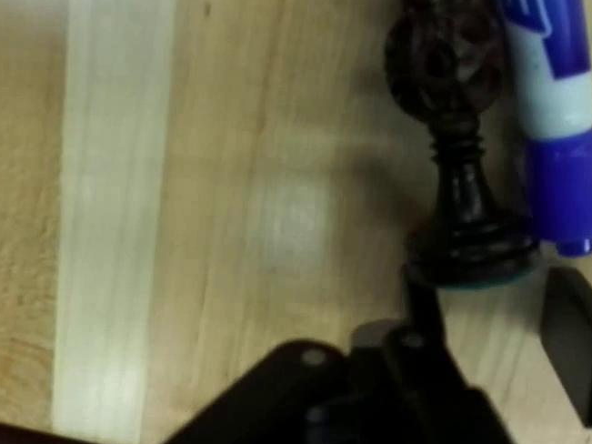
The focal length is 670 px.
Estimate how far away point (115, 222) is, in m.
0.174
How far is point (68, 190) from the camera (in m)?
0.173
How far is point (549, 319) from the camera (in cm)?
16.6
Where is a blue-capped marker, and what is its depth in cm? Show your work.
Position in the image: (580, 197)
Edge pixels: (516, 85), (591, 73)
Apparent size = sqrt((591 - 516)^2 + (85 - 73)^2) = 76 px
True size ≈ 1.6 cm
Distance from the camera = focal length * true size / apparent size = 670 * 1.6 / 76 = 14.1 cm
